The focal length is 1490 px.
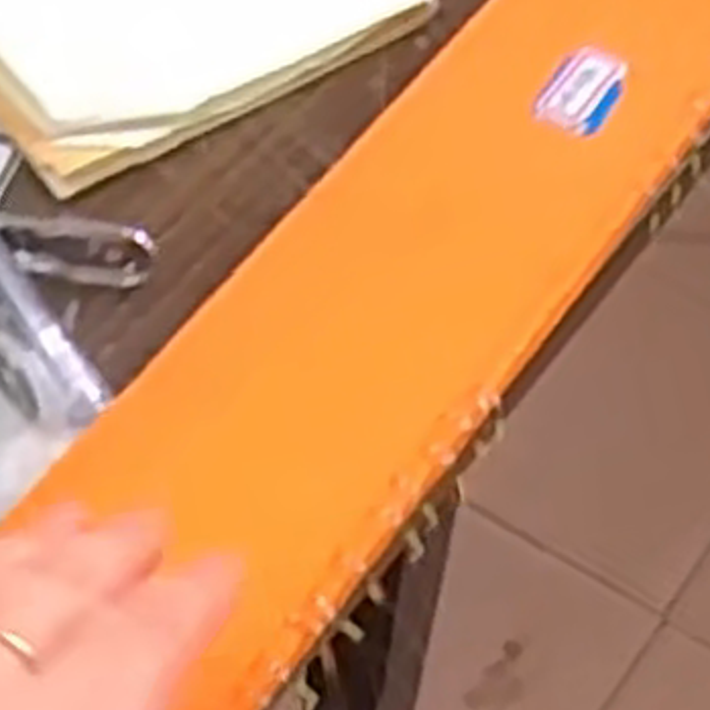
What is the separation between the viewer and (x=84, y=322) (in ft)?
1.40

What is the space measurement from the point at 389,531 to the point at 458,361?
5.7 cm

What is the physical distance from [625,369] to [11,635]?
1.05m

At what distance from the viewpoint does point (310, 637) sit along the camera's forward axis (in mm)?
354

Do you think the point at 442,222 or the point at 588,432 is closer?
the point at 442,222

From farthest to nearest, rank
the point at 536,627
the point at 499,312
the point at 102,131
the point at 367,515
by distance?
1. the point at 536,627
2. the point at 102,131
3. the point at 499,312
4. the point at 367,515

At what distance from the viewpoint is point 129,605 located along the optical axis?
0.27 m

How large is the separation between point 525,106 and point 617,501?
824 millimetres

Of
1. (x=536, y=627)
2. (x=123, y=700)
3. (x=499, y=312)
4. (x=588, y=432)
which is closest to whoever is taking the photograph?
(x=123, y=700)

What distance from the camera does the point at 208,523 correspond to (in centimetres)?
36.9

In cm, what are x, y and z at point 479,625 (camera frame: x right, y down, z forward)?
(9.3, 20.3, 111.1)

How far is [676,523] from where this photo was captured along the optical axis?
1248 mm

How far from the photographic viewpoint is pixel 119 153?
45.5 centimetres

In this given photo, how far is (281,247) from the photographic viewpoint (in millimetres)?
430

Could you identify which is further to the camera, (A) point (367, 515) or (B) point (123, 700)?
(A) point (367, 515)

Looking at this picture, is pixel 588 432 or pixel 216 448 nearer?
pixel 216 448

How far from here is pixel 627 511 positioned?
125.1 centimetres

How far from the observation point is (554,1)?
0.50 metres

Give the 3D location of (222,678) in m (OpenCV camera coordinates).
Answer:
(-0.031, 0.076, 0.345)

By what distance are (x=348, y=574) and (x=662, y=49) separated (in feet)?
0.70

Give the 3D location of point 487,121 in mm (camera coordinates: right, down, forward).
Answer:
(40, -71, 468)

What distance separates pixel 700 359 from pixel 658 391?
44mm

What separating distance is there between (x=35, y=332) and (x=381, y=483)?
10.5 cm
